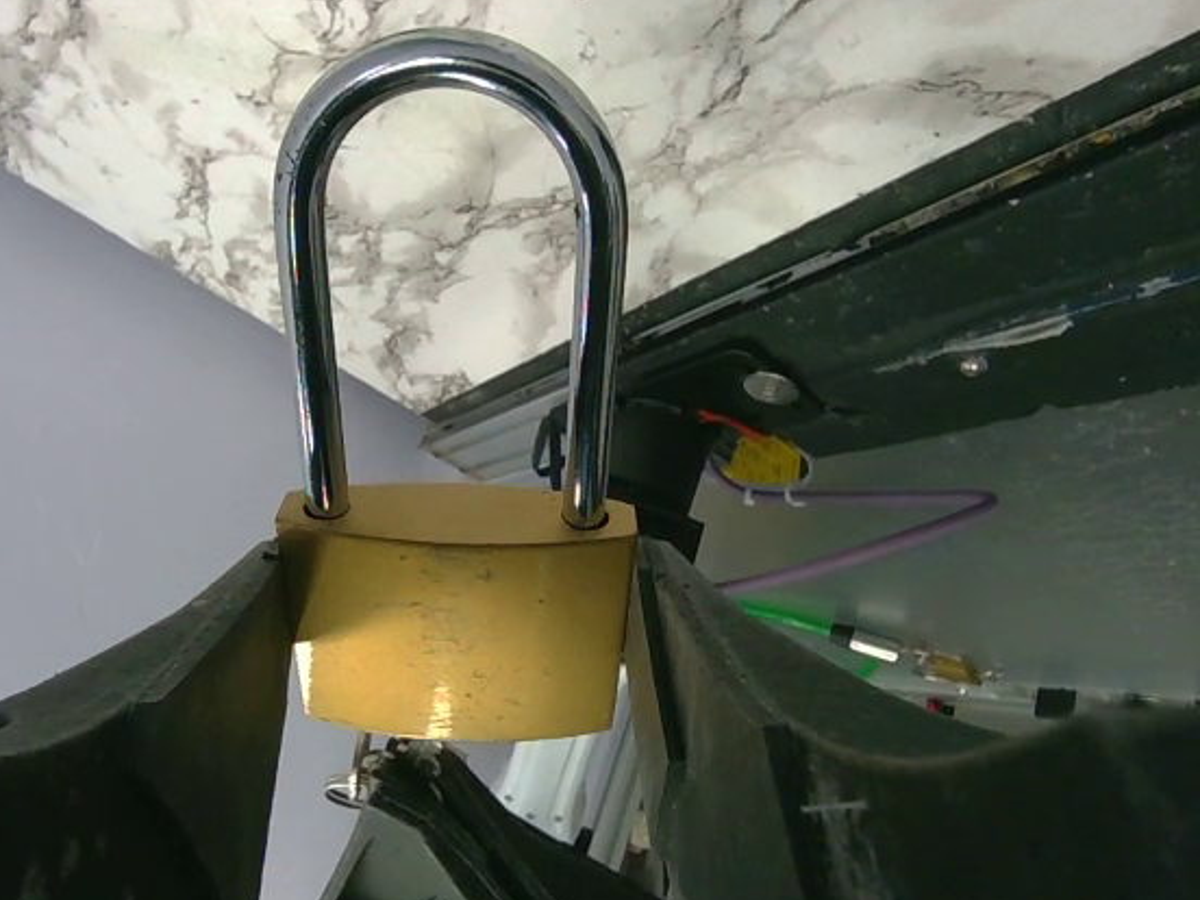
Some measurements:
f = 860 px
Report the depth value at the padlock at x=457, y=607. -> Approximately 13.5 centimetres
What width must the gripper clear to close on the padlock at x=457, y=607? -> Approximately 4.8 centimetres
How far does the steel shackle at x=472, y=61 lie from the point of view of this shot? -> Approximately 10.7 centimetres
